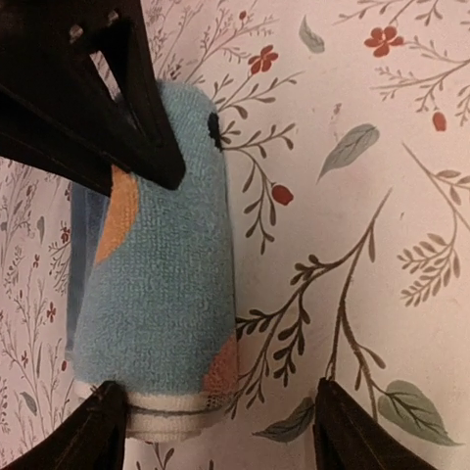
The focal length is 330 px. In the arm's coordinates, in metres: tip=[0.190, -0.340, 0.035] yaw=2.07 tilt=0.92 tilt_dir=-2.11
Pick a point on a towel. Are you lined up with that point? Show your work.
Towel: at (153, 320)
Going straight down, the gripper lands at: (264, 385)
Gap right in the picture ≈ -0.014 m
Gap up in the picture ≈ 0.025 m
Picture right, in the arm's axes = (cos(yaw), sin(yaw)) = (cos(2.07), sin(2.07)) = (-0.479, 0.878)
Picture up, in the arm's axes = (-sin(yaw), cos(yaw)) = (-0.878, -0.479)
Move = gap right × picture right + gap up × picture up = -0.014 × (-0.479, 0.878) + 0.025 × (-0.878, -0.479) = (-0.015, -0.024) m
Target = tip + move = (0.190, -0.340) + (-0.015, -0.024) = (0.175, -0.364) m
Distance to move = √((-0.015)² + (-0.024)²) = 0.028 m
Lined up (within 0.02 m)? 0.028 ≥ 0.02, so no
